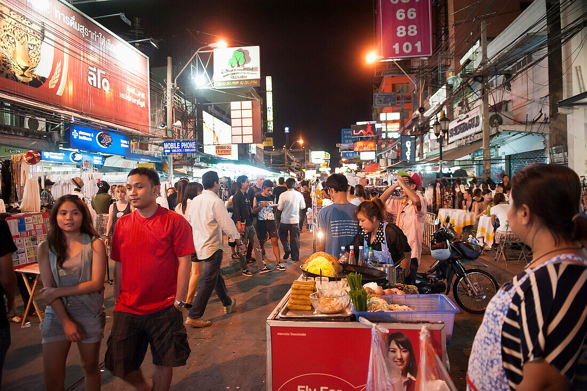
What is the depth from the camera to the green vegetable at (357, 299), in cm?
273.4
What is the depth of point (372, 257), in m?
3.945
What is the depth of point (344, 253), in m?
3.968
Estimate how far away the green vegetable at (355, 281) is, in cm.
286.7
